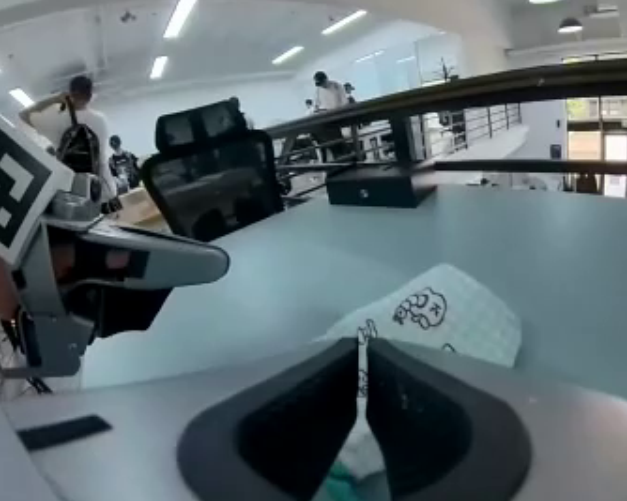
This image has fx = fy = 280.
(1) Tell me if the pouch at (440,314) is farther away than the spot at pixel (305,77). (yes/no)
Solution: No
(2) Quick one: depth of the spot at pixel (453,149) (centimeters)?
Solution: ~386.3cm
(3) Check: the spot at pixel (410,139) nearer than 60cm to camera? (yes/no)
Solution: No
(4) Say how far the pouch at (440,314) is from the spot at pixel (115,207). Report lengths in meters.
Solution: ~1.904m
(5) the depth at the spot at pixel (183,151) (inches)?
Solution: ~41.0in
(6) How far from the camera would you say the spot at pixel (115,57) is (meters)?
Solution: ~3.552m
